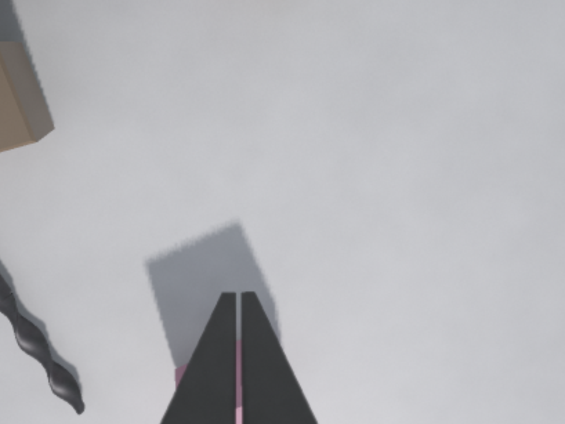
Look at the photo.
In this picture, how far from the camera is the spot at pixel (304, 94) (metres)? ~0.191 m
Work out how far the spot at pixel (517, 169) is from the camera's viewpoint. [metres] ~0.221 m
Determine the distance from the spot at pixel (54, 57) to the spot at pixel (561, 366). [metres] ~0.268 m
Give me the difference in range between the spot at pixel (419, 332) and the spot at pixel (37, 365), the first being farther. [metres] ~0.037 m
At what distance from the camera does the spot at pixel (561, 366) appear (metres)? ~0.262 m
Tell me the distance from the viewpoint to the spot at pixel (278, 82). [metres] ~0.187 m
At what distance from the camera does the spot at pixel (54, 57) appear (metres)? ~0.168 m
